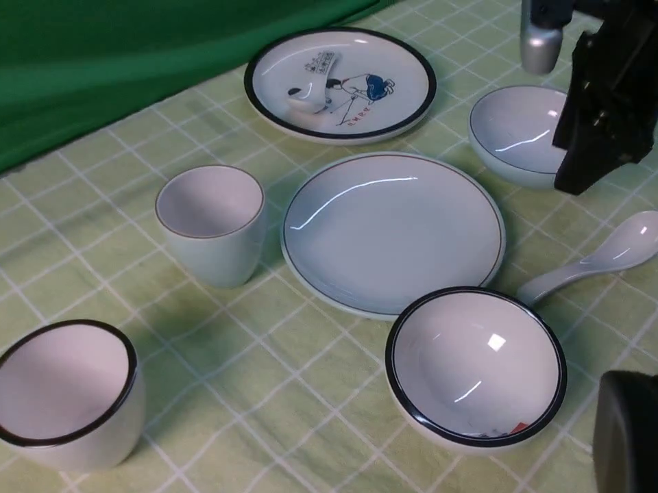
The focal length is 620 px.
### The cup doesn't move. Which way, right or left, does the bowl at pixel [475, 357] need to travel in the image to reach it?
left

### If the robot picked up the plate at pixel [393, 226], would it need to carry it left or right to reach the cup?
left

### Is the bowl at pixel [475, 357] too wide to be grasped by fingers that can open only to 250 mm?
No

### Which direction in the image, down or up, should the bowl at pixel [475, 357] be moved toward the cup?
up

